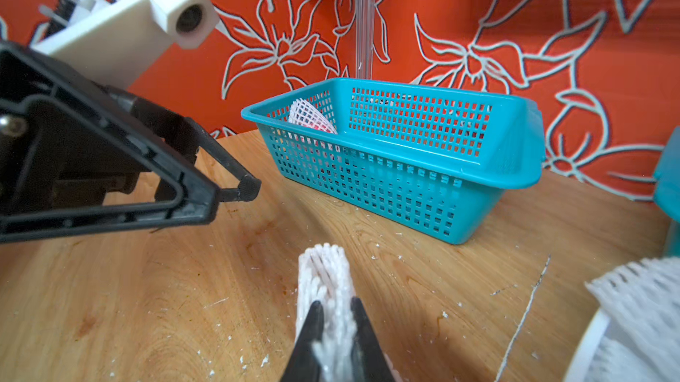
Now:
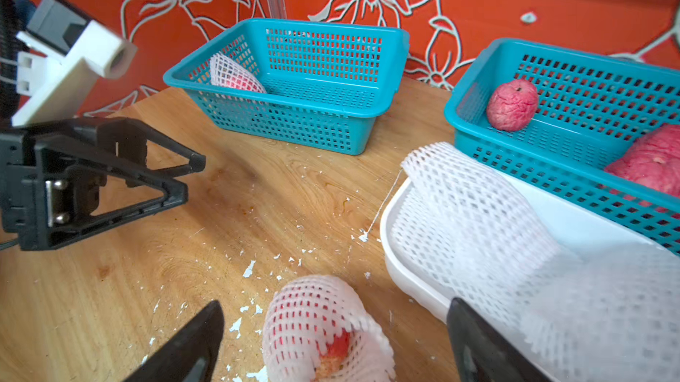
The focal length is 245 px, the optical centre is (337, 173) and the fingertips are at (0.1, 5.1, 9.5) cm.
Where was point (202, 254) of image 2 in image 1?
[210, 344]
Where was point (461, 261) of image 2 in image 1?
out of view
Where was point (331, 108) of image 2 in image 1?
[439, 166]
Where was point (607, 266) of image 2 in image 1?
out of view
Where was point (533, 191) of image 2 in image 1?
out of view
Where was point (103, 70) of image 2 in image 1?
[167, 22]
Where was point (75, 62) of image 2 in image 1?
[137, 0]
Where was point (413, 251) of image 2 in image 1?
out of view
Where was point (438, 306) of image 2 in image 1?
out of view
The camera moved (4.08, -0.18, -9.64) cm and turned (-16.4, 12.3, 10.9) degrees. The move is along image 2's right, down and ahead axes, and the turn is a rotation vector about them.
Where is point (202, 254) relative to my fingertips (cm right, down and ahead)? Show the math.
In image 1: (210, 344)
Lens distortion: small
Corrected for the turn = (210, 344) rotated by (16.4, -12.3, -10.9) degrees = (191, 292)
Disparity in y = 292 − 254 = 38 px
Pixels from centre = 292 − 173 = 119 px
Depth = (focal length × move down − pixels from centre × move ahead) / disparity = (245 × (-0.18) − 119 × (-9.64)) / 38 = (-44.1 − (-1147.16)) / 38 = 1103.06 / 38 = 29.0 cm
Right of the camera ≈ -15.9 cm
Down from the camera ≈ 9.0 cm
From the fingertips = (right, down, depth) − fingertips = (-15.9, 9.0, 29.0) − (0.1, 5.1, 9.5) = (-16.0, 3.9, 19.5) cm
Between the fingers? no
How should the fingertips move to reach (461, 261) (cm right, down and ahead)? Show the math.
In image 1: out of view, so can't triangulate
Depth by eye ≈ 21.9 cm
Right of the camera ≈ 11.2 cm
Down from the camera ≈ 7.4 cm
From the fingertips = (right, down, depth) − fingertips = (11.2, 7.4, 21.9) − (0.1, 5.1, 9.5) = (11.1, 2.3, 12.4) cm
Between the fingers? no
